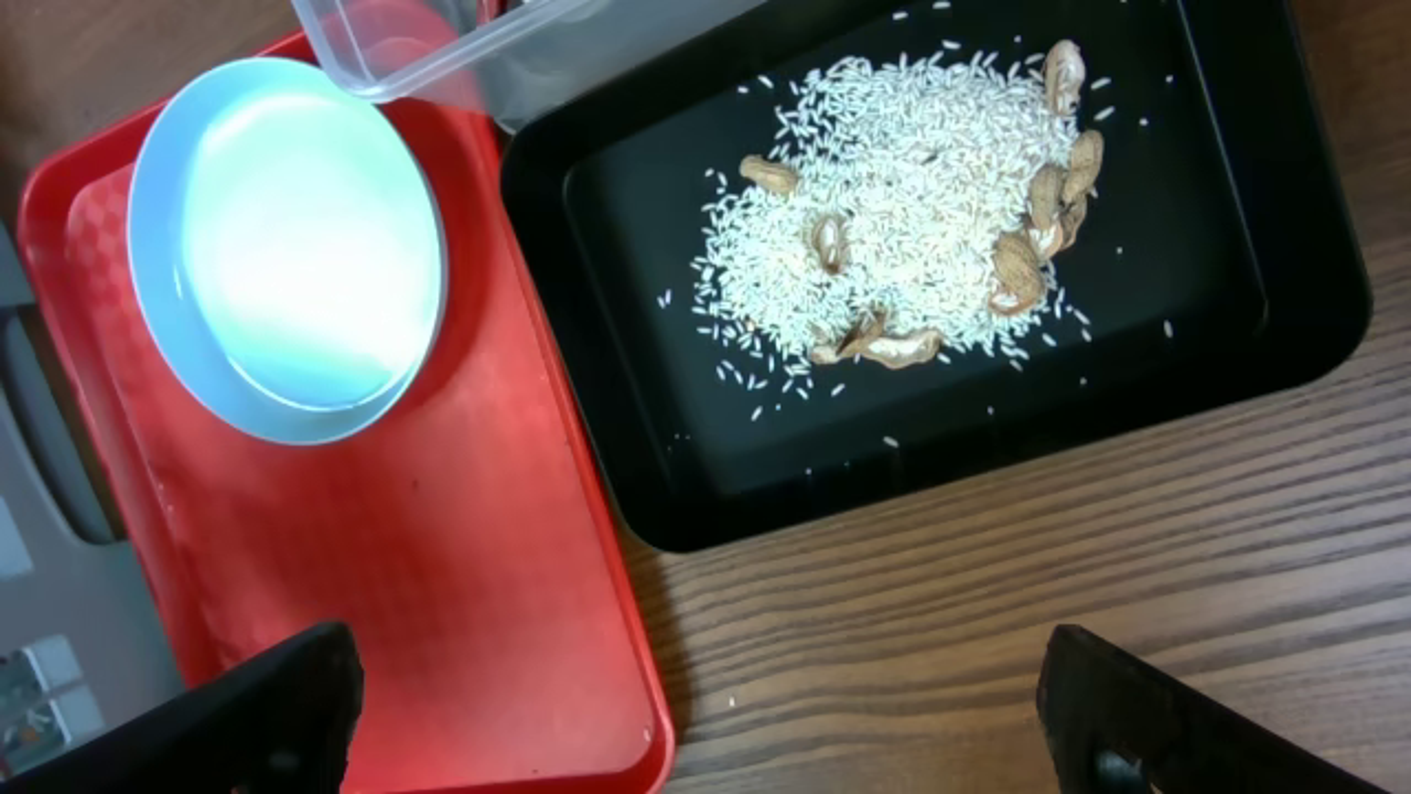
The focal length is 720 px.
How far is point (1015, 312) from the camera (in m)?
0.280
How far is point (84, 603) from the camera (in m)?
0.400
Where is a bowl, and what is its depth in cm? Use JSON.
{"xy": [287, 243], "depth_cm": 36.1}
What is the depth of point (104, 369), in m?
0.411
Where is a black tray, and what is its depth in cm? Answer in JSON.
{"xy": [1218, 210], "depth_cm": 25.9}
